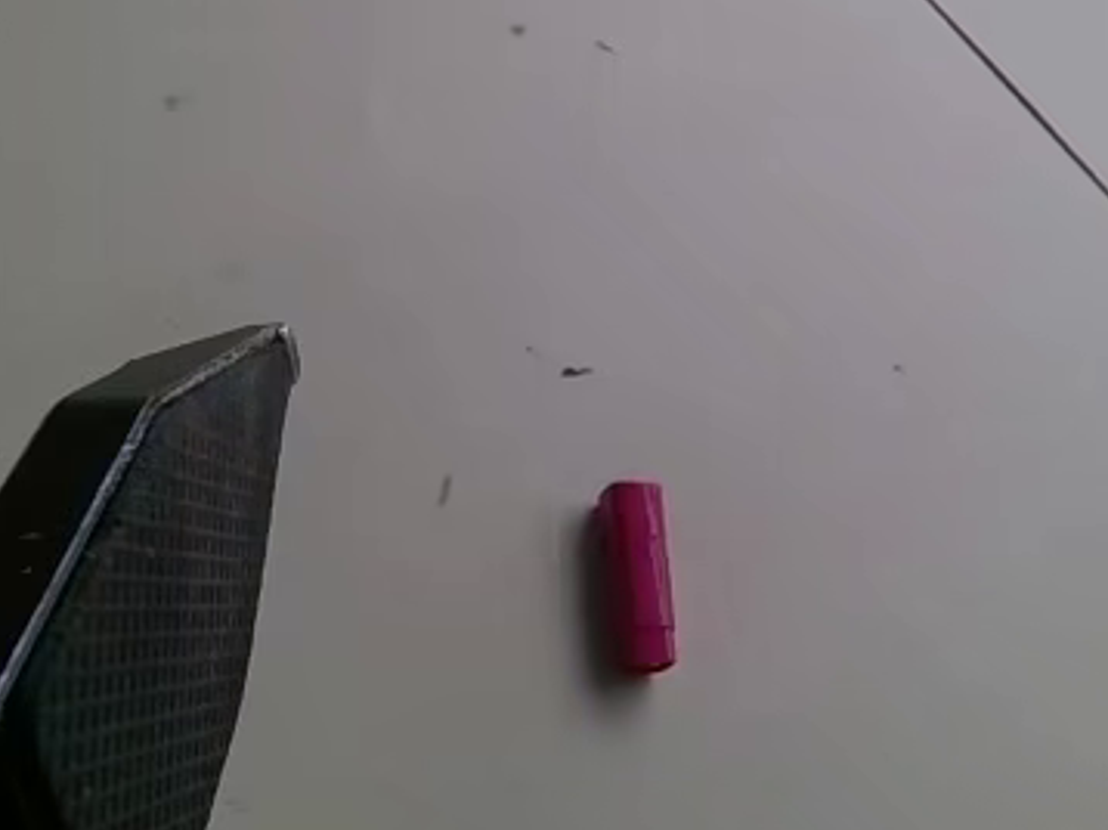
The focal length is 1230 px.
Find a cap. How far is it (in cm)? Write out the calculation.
Position in the image: (639, 577)
Endpoints: (626, 480), (645, 674)
Size in the image = sqrt((645 - 626)^2 + (674 - 480)^2) = 195 px
Actual size: about 3.3 cm
Distance from the camera = focal length * actual size / size in the image = 1230 * 3.3 / 195 = 20.8 cm
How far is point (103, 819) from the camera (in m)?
0.065
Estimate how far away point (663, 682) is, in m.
0.203
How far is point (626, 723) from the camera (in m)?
0.198
